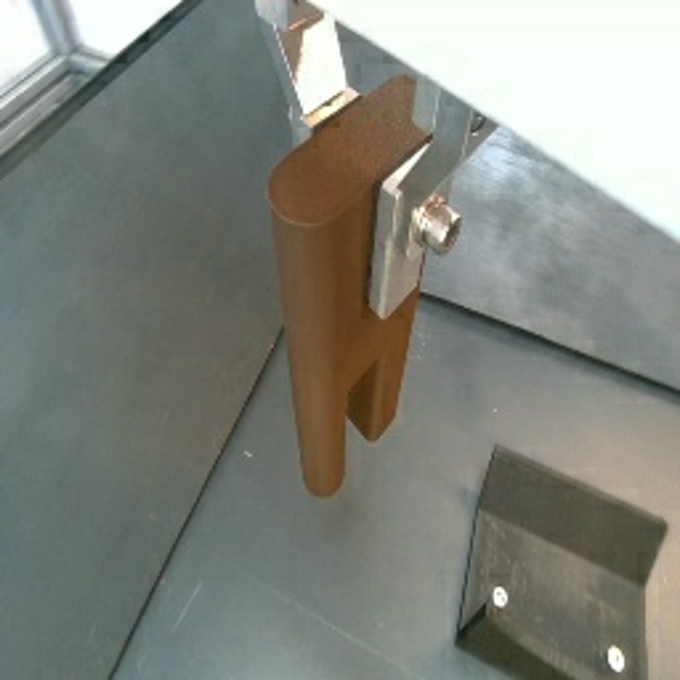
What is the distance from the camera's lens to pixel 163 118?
34.6 cm

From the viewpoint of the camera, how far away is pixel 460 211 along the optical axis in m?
0.41

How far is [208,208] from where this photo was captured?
365 mm

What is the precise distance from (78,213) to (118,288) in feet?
0.15

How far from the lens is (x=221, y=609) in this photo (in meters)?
0.30

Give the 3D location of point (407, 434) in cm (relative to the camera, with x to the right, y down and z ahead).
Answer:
(6.6, 6.0, 36.3)

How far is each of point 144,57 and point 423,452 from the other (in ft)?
1.12

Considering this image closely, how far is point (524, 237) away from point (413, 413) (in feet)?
0.55

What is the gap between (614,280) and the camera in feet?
1.24

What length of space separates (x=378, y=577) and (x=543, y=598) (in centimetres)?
11.7

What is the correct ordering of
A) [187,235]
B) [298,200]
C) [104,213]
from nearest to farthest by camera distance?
[298,200] → [104,213] → [187,235]

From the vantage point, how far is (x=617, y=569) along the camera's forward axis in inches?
11.78

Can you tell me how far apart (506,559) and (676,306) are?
0.24 meters

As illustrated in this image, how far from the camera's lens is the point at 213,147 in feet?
1.23

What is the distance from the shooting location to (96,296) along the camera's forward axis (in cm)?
29.5

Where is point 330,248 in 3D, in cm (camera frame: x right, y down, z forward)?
(0.0, -2.2, 12.7)

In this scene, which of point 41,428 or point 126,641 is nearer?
point 41,428

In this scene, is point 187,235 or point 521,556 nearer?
point 521,556

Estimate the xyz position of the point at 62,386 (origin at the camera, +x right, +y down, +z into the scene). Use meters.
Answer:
(-0.180, 0.022, 0.274)

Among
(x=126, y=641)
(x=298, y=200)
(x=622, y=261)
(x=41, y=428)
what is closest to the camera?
(x=298, y=200)

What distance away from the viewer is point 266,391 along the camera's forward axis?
0.38 meters

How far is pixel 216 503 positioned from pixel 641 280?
400 mm
